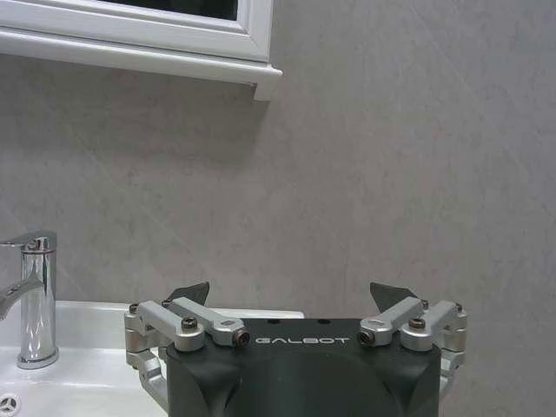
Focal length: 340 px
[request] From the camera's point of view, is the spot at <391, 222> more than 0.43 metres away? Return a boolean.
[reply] True
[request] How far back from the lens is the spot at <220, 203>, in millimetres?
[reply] About 579 millimetres.
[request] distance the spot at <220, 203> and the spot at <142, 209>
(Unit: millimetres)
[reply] Just about 129 millimetres.
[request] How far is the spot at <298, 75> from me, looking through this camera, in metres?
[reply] 0.585 metres, roughly.
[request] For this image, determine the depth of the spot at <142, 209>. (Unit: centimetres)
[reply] That's 56.2 centimetres.
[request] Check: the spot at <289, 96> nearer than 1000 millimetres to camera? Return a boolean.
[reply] True
